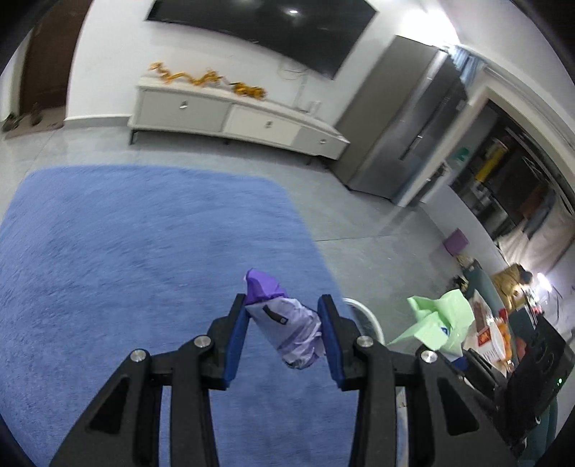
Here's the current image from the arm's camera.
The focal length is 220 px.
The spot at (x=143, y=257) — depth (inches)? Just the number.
9.7
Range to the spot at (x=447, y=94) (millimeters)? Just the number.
1310
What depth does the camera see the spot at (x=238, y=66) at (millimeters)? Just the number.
1181
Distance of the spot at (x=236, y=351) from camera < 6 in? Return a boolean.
true
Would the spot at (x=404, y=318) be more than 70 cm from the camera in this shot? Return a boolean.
true
